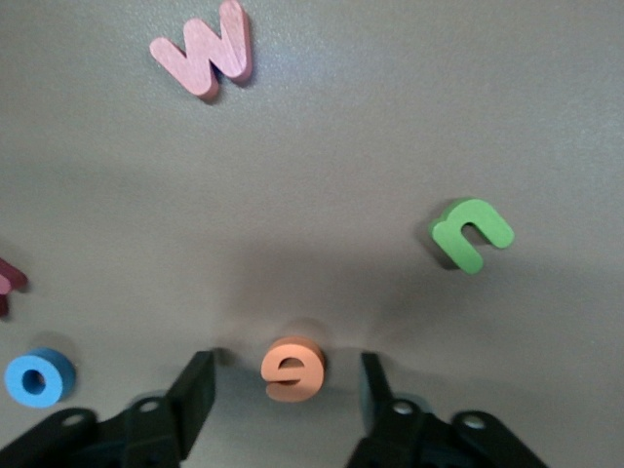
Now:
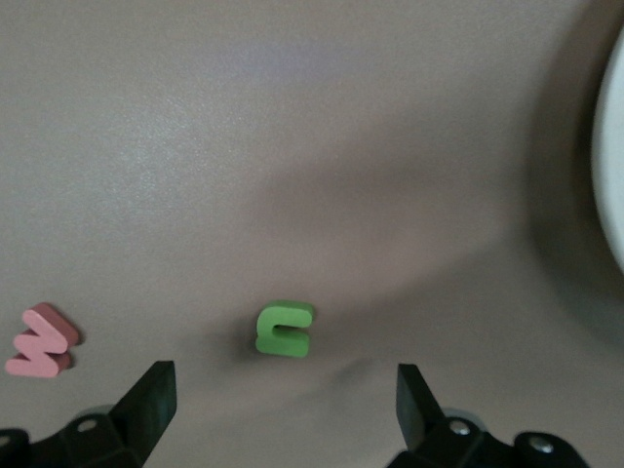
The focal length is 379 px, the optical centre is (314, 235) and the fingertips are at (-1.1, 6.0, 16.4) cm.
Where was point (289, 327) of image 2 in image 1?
[480, 237]
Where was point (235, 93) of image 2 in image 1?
out of view
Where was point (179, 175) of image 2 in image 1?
out of view
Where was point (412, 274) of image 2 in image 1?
out of view
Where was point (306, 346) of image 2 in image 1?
[480, 264]
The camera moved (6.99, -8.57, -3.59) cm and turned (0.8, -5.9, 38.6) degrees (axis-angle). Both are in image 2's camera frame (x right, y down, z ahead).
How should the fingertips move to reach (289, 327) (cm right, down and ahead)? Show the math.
Match in image 1: (480, 237)
Lens distortion: small
Without the rotation = (480, 237) rotated by (-0.8, 5.9, -38.6) degrees = (490, 120)
Parallax in y = 120 - 327 = -207 px
Pixels from centre = 120 - 235 = -115 px
Depth = (focal length * move down - pixels from centre * move ahead) / parallax = (379 * (-8.57) - (-115) * (-3.59)) / (-207) = (-3248.03 - 412.85) / (-207) = -3660.88 / (-207) = 17.7 cm
Right of the camera = (x - centre x) * depth / focal length = (289 - 314) * 17.7 / 379 = -1.2 cm
Down from the camera = (y - centre y) * depth / focal length = (327 - 235) * 17.7 / 379 = 4.3 cm
Offset = (right, down, depth) - fingertips = (-1.2, 4.3, 17.7) - (-1.1, 6.0, 16.4) = (-0.1, -1.7, 1.3) cm
If I closed now, would that point be between the fingertips? no
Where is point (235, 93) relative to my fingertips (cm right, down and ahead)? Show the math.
Match in image 1: out of view, so can't triangulate
Depth by eye: about 15.5 cm
Right of the camera = (x - centre x) * depth / focal length = (235 - 314) * 15.5 / 379 = -3.2 cm
Down from the camera = (y - centre y) * depth / focal length = (93 - 235) * 15.5 / 379 = -5.8 cm
Offset = (right, down, depth) - fingertips = (-3.2, -5.8, 15.5) - (-1.1, 6.0, 16.4) = (-2.1, -11.8, -0.9) cm
If I closed now, would that point be between the fingertips? no
